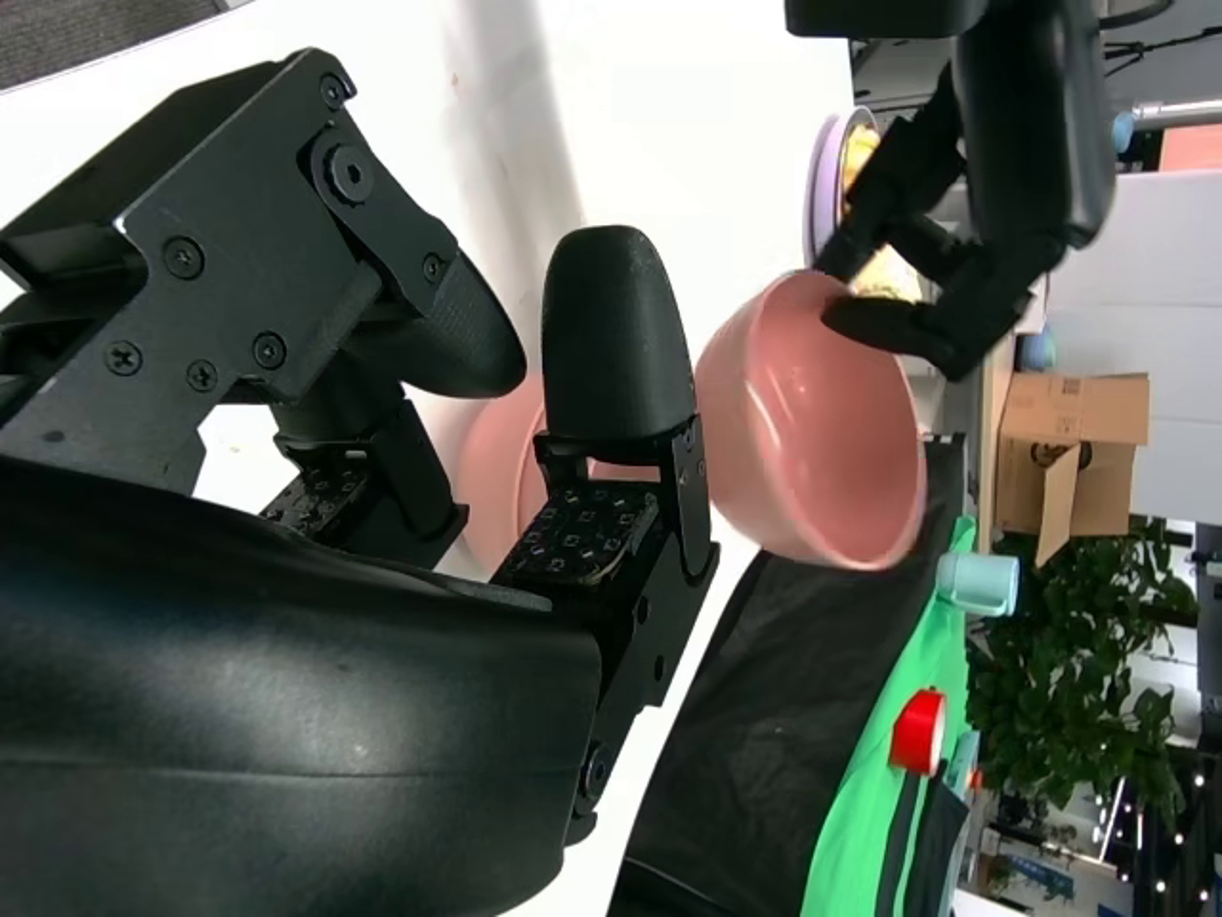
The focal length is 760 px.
The camera depth at the cardboard box at (1075,430) is 1.8 m.
From the image, the width of the cardboard box at (1075,430) is estimated at 0.3 m.
The estimated depth of the plant at (1054,717) from the camera is 3.4 m.
As the crow flies, the plant at (1054,717) to the green cloth at (846,864) is 3.2 m.
